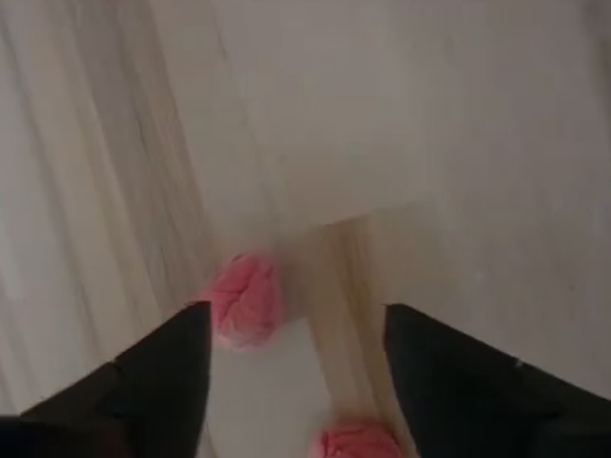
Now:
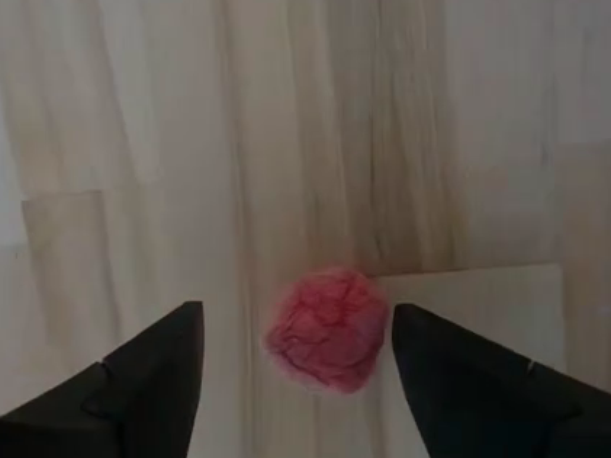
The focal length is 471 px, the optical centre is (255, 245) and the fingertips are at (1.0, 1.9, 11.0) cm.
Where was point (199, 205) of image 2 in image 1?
[55, 311]
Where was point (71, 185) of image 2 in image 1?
out of view
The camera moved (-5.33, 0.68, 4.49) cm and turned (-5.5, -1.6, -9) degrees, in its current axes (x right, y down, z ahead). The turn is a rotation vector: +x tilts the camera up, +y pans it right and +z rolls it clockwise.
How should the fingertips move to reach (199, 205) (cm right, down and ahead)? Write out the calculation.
Match in image 1: (55, 311)
Lens distortion: small
Without the rotation = (55, 311) rotated by (5.5, 1.6, 9) degrees = (67, 235)
Parallax in x = 67 − 199 = -132 px
Pixels from centre = 67 − 255 = -188 px
Depth = (focal length × move right − pixels from centre × move ahead) / parallax = (471 × (-5.33) − (-188) × 4.49) / (-132) = (-2510.43 − (-844.12)) / (-132) = -1666.31 / (-132) = 12.6 cm
Right of the camera = (x − centre x) × depth / focal length = (199 − 255) × 12.6 / 471 = -1.5 cm
Down from the camera = (y − centre y) × depth / focal length = (205 − 245) × 12.6 / 471 = -1.1 cm
From the fingertips = (right, down, depth) − fingertips = (-1.5, -1.1, 12.6) − (1.0, 1.9, 11.0) = (-2.5, -3.0, 1.6) cm
Between the fingers? no
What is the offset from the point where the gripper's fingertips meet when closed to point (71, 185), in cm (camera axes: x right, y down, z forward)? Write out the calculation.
Match in image 1: out of view, so can't triangulate
Depth ≈ 13.1 cm
Right of the camera = (x − centre x) × depth / focal length = (71 − 255) × 13.1 / 471 = -5.1 cm
Down from the camera = (y − centre y) × depth / focal length = (185 − 245) × 13.1 / 471 = -1.7 cm
From the fingertips = (right, down, depth) − fingertips = (-5.1, -1.7, 13.1) − (1.0, 1.9, 11.0) = (-6.1, -3.6, 2.1) cm
Between the fingers? no
